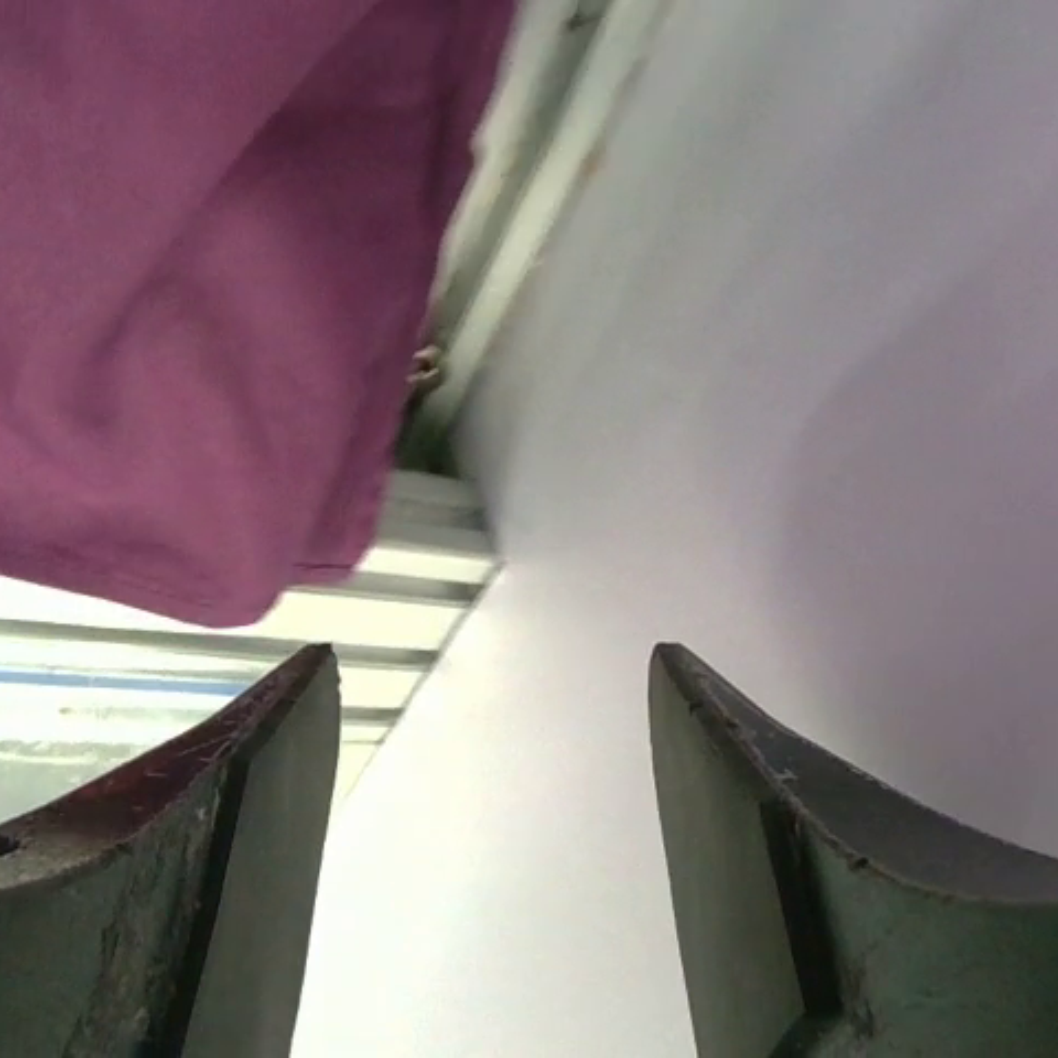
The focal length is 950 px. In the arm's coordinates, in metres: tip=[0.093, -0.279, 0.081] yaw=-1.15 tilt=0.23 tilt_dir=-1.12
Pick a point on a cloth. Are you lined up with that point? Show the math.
Cloth: pixel (14, 243)
Going straight down, the gripper lands at: (403, 362)
Offset right in the image ≈ -0.063 m
Offset up in the image ≈ 0.038 m
Image right, in the arm's axes = (cos(yaw), sin(yaw)) = (cos(-1.15), sin(-1.15)) = (0.408, -0.913)
Image up, in the arm's axes = (-sin(yaw), cos(yaw)) = (0.913, 0.408)
Move = offset right × image right + offset up × image up = -0.063 × (0.408, -0.913) + 0.038 × (0.913, 0.408) = (0.009, 0.073) m
Target = tip + move = (0.093, -0.279) + (0.009, 0.073) = (0.102, -0.206) m
Distance to move = √(0.009² + 0.073²) = 0.074 m
Lined up (within 0.02 m)? 0.074 ≥ 0.02, so no
